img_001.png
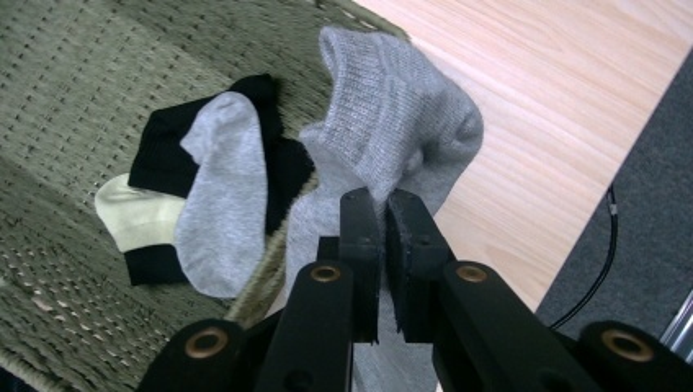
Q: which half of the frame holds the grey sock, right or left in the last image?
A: Left.
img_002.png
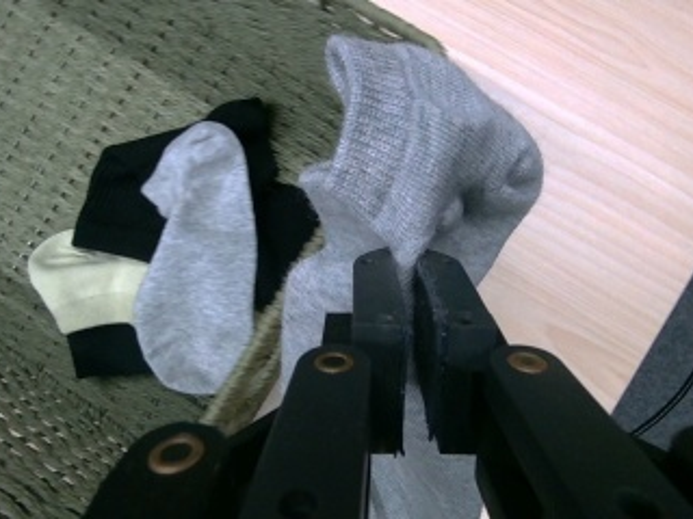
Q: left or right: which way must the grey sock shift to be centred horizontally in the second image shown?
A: Right.
